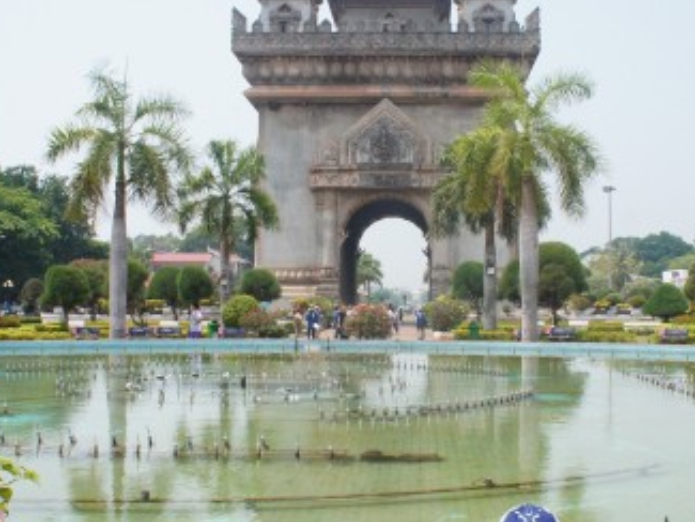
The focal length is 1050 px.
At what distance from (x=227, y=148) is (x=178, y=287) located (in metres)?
10.7

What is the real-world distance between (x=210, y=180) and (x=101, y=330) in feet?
23.7

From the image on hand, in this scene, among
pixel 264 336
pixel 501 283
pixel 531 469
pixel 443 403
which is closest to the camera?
pixel 531 469

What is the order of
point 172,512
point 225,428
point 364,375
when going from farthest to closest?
point 364,375 → point 225,428 → point 172,512

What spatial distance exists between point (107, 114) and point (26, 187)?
4413cm

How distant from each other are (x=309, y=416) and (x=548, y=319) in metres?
34.6

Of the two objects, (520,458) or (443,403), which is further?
(443,403)

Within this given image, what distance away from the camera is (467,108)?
172 feet

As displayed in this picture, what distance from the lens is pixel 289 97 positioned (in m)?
52.8

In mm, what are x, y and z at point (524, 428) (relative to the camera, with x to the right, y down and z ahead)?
(2408, 2280, 14134)

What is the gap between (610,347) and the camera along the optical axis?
101 ft

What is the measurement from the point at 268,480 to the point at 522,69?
145 feet

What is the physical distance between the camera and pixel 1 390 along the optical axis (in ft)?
66.7

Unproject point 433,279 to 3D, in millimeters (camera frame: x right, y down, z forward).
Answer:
(4147, 877, 50797)

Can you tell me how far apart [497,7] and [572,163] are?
2670cm

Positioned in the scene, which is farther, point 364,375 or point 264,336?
point 264,336

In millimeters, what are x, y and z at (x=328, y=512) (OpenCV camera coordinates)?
(-161, 2153, 9060)

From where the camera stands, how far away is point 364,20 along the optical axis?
58.4m

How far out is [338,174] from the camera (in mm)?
51419

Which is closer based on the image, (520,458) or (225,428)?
(520,458)

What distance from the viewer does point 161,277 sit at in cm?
5645

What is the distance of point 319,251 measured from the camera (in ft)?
170

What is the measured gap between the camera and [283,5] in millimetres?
57614
